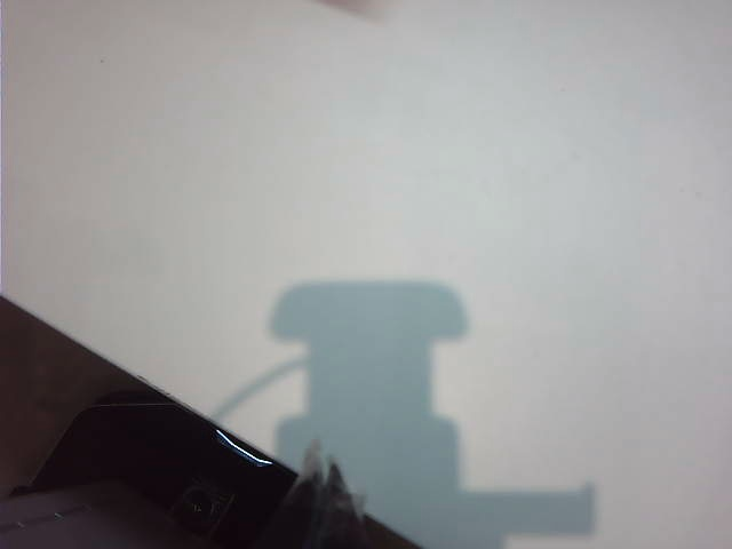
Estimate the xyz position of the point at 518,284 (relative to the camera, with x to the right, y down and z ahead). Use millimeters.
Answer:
(68, 5, 242)

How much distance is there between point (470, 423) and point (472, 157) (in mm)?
126

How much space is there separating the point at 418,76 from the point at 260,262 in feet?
0.403

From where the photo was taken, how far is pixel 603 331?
0.236 metres

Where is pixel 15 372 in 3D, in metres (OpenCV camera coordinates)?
(-0.687, 0.191, 1.003)

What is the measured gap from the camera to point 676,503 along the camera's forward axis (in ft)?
0.727

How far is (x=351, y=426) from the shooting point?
23.2cm

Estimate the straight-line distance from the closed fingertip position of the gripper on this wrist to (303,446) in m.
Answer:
0.143

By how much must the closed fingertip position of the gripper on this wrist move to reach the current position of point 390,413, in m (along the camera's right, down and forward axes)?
(0.017, 0.026, 0.137)

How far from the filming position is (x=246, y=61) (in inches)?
10.57

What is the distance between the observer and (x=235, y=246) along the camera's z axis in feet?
0.820

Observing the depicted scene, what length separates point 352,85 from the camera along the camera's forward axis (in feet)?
0.866

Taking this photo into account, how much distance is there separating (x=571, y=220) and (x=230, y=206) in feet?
0.537

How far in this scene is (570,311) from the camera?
238 mm

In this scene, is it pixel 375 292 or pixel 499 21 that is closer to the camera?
pixel 375 292

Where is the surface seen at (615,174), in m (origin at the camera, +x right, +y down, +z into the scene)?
(0.116, -0.047, 0.250)

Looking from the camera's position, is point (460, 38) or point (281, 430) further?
point (460, 38)

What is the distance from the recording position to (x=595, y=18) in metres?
0.266

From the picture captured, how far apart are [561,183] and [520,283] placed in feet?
0.174

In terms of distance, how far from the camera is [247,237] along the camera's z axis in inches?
9.86

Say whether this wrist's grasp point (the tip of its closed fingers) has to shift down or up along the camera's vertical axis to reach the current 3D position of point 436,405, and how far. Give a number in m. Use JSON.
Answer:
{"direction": "down", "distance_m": 0.022}

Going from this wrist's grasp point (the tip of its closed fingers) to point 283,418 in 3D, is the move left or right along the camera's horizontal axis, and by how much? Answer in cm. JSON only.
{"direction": "left", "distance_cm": 3.1}

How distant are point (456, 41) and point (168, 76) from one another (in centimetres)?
14.9

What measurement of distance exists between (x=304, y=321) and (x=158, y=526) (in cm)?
66.2

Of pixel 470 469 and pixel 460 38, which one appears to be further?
pixel 460 38
